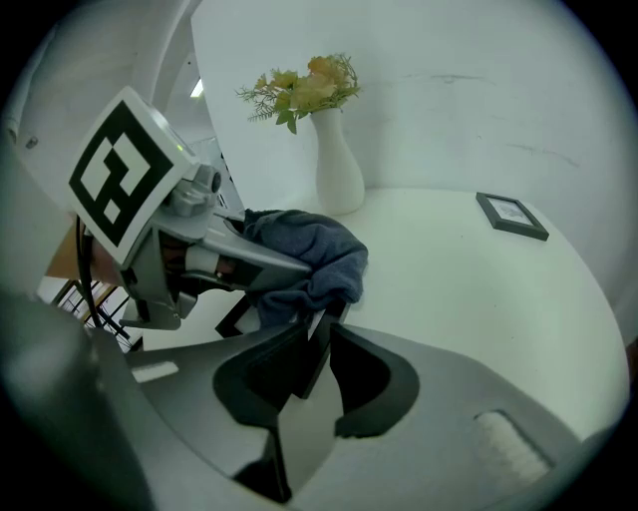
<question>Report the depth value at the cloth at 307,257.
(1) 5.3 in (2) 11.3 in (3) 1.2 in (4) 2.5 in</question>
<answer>1</answer>
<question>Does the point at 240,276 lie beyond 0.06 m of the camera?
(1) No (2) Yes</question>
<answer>2</answer>
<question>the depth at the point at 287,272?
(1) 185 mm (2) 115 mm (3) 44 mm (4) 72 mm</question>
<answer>2</answer>
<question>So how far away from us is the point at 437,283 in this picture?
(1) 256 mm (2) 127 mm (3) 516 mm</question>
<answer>2</answer>
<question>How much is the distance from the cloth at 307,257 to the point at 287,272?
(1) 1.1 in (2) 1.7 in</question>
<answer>1</answer>
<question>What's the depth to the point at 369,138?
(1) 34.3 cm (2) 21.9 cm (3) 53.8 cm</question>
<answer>1</answer>
